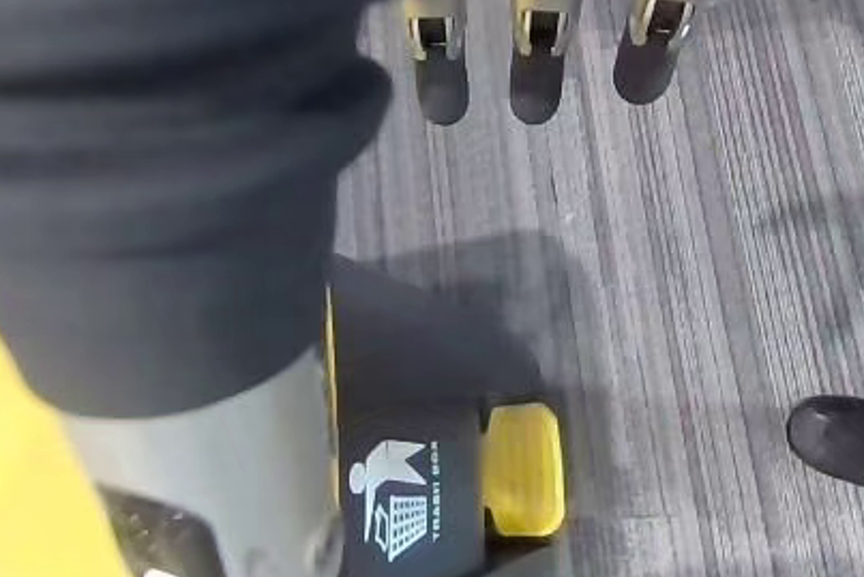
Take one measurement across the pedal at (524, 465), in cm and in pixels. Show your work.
Actual span ≈ 12.0 cm
Opposite edges: (524, 404), (524, 537)
Apparent span = 537 - 404 = 133 px
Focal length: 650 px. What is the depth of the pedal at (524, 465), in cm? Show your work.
Distance = focal length · actual span / apparent span = 650 · 12.0 / 133 = 58.6 cm
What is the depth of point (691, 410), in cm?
59.7
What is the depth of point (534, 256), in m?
0.70
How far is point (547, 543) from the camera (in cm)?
62.3
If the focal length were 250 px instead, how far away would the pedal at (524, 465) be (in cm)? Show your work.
Distance = focal length · actual span / apparent span = 250 · 12.0 / 133 = 22.6 cm
